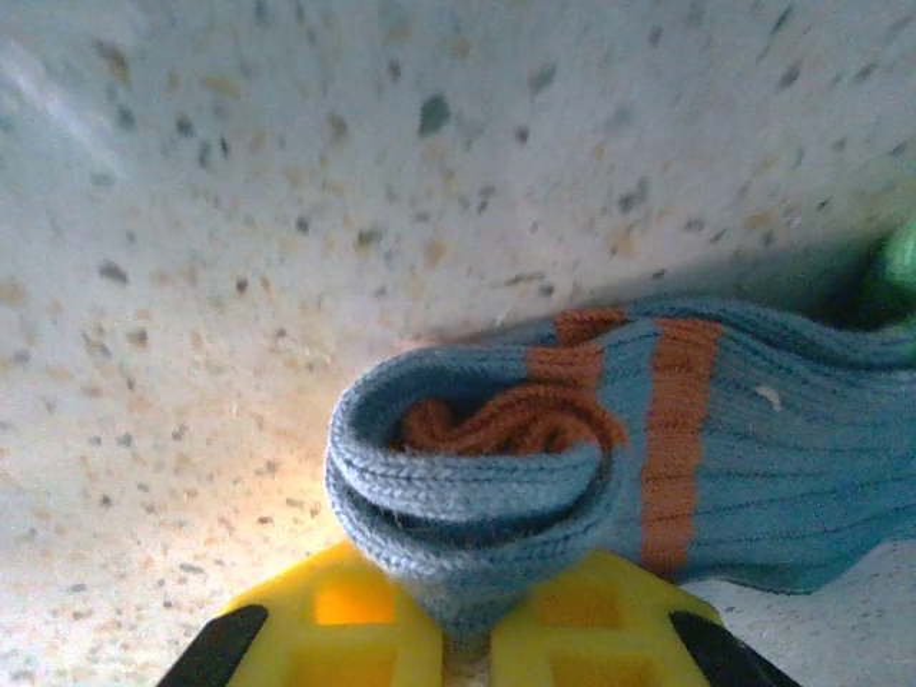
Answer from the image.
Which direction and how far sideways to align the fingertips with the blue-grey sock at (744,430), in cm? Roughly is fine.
Roughly 5 centimetres right.
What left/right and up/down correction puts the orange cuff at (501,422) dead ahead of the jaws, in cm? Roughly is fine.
About 0 centimetres right and 3 centimetres up.
